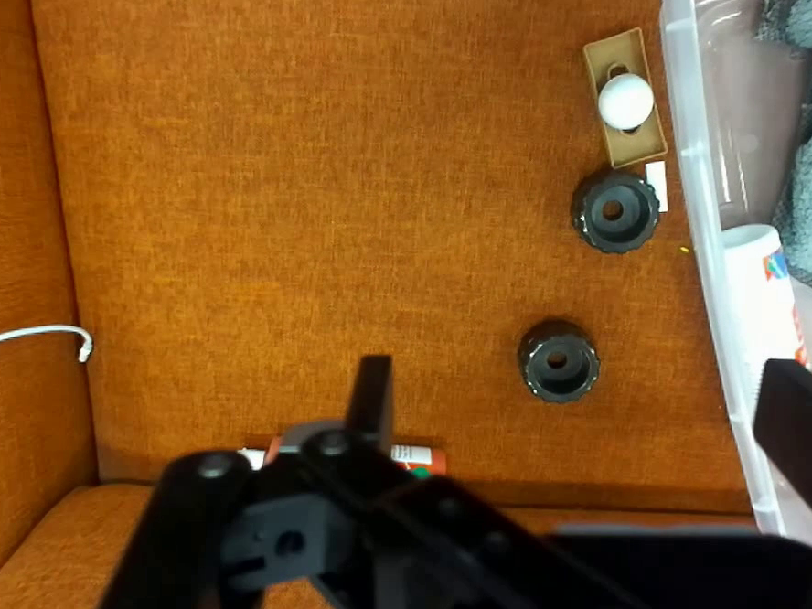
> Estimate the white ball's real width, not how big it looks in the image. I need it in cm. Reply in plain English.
roughly 3.7 cm
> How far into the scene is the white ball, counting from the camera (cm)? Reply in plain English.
It's about 45.4 cm away.
